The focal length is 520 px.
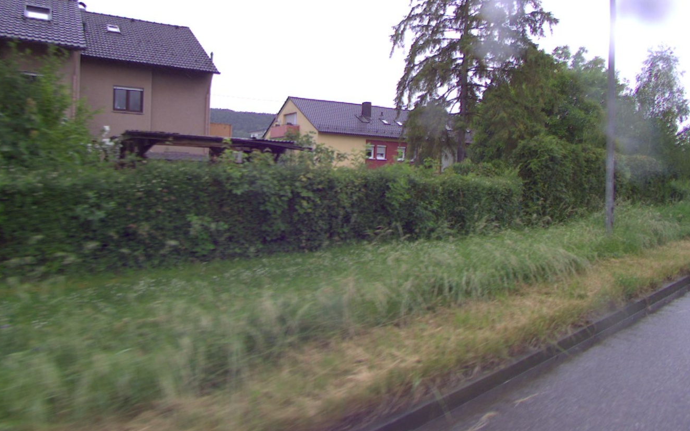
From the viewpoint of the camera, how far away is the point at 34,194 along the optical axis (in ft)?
20.2

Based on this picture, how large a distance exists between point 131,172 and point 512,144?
16645 mm

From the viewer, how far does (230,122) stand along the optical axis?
84.4ft

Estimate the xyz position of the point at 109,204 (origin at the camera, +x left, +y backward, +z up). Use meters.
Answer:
(3.16, -6.69, 0.14)

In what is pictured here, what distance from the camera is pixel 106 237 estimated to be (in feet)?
22.7

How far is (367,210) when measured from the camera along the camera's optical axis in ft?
35.7

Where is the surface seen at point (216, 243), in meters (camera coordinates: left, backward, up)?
(2.11, -8.37, -0.44)

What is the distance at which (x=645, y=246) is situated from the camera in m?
11.1

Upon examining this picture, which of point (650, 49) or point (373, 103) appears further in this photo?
point (373, 103)

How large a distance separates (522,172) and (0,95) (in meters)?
15.2

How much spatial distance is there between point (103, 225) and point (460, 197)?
8625 millimetres

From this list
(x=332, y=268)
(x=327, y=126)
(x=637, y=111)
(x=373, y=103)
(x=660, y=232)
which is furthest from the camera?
(x=373, y=103)

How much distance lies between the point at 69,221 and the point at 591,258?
7.99 m

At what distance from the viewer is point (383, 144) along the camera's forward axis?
147 ft

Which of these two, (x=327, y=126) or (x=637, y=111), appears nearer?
(x=637, y=111)

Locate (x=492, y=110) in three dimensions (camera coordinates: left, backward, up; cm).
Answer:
(-513, -1873, 358)

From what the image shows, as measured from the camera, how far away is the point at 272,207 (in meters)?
8.78

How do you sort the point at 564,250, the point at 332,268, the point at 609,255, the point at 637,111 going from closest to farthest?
the point at 564,250
the point at 332,268
the point at 609,255
the point at 637,111

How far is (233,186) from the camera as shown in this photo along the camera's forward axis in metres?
8.28

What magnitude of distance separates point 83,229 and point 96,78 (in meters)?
17.2

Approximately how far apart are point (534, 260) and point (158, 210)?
16.6 ft

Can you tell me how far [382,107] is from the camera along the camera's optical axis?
164ft

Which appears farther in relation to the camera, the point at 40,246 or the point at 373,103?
the point at 373,103
